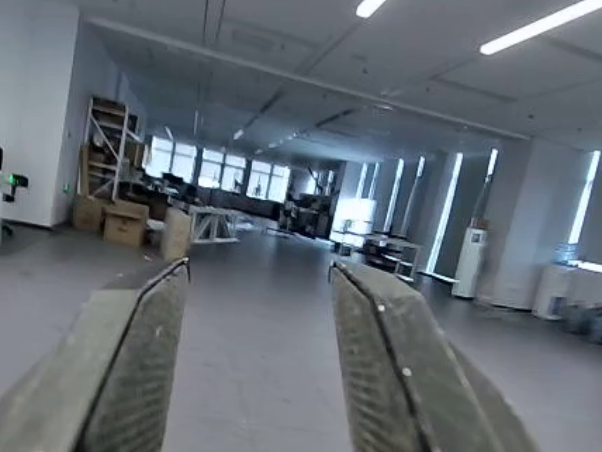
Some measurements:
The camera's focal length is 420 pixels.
The point at 114,378 — depth? Use a full sentence. -> From the viewpoint of this photo, the point at 114,378 is 58mm away.
i need the depth for the point at 379,345
Use a full sentence. -> Judging by eye, the point at 379,345 is 67mm from the camera.
Less than 50mm from the camera: is that where the point at 110,316 is? -> no
In this picture, how far from the camera is the point at 58,354? Use a full sentence. -> From the lens, the point at 58,354 is about 59mm away.
